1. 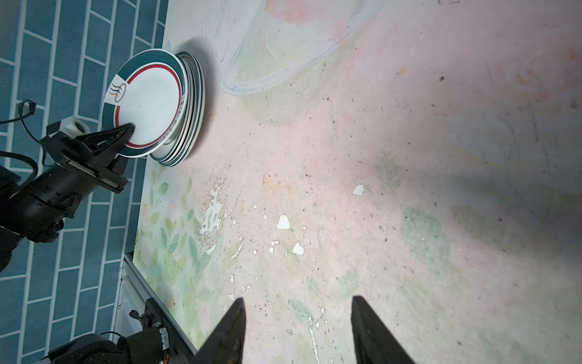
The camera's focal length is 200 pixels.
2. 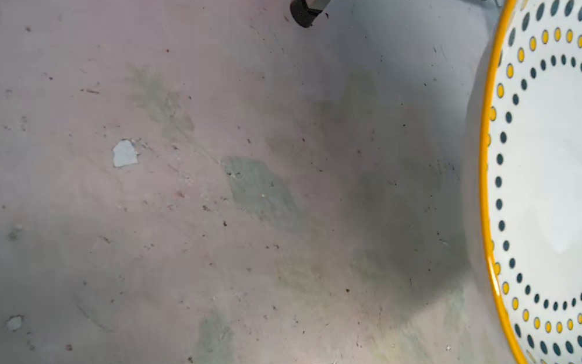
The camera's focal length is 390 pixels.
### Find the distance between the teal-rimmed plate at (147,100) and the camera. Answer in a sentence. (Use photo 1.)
The camera is separated from the teal-rimmed plate at (147,100) by 0.373 m.

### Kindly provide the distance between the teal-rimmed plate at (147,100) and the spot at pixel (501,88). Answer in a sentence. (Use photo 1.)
The 3D distance between the teal-rimmed plate at (147,100) and the spot at pixel (501,88) comes to 0.480 m.

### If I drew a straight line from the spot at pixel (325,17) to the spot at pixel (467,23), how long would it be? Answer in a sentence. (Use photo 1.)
The segment joining the spot at pixel (325,17) and the spot at pixel (467,23) has a length of 0.140 m.

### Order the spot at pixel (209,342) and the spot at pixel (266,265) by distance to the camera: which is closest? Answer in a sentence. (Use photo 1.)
Comparing how far the spot at pixel (209,342) and the spot at pixel (266,265) are from the camera, the nearer is the spot at pixel (209,342).

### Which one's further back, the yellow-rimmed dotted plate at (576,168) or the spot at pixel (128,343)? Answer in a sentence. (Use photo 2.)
Between the yellow-rimmed dotted plate at (576,168) and the spot at pixel (128,343), the one lying at greater depth is the yellow-rimmed dotted plate at (576,168).

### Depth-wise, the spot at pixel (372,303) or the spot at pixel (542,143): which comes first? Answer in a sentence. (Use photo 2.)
Between the spot at pixel (372,303) and the spot at pixel (542,143), the one closer to the camera is the spot at pixel (542,143).

